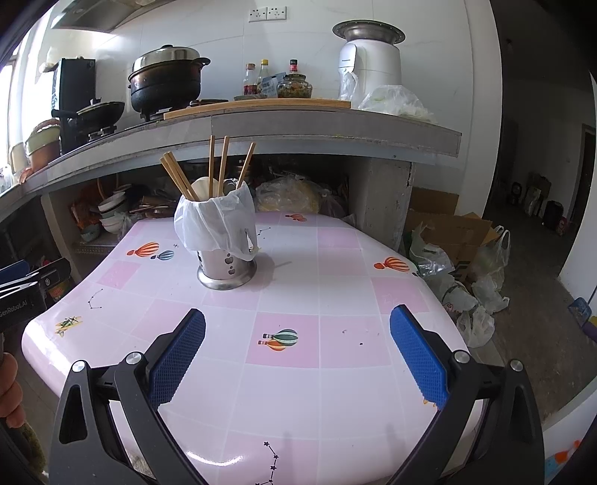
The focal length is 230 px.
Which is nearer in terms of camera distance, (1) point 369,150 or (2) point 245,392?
(2) point 245,392

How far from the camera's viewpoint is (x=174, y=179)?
0.310 m

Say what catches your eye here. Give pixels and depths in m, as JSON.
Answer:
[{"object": "pink-and-white tiled table", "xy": [336, 276], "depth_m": 0.426}, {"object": "steel utensil holder", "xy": [227, 269], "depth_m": 0.385}, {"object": "pale spoon", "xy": [203, 187], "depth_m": 0.338}, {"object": "white appliance", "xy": [369, 63], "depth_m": 0.564}]

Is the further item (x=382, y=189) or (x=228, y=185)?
(x=382, y=189)

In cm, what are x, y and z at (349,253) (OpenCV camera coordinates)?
(11.8, 1.5, 49.5)

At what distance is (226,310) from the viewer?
34.9 cm

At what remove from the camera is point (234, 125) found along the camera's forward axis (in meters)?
0.439

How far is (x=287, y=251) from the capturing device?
0.496m

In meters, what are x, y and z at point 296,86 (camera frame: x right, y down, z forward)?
(0.000, -0.556, 0.658)

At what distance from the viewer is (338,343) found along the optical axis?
0.301 m

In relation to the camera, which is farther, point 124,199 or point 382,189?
point 124,199

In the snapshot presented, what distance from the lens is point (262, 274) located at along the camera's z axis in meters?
0.432

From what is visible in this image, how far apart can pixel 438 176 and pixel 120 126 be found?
1.795 m

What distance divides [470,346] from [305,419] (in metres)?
0.954

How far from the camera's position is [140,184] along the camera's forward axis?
1.071 metres

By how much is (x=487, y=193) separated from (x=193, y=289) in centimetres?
160.8

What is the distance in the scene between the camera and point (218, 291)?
1.271ft

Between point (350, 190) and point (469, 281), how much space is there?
3.004 ft
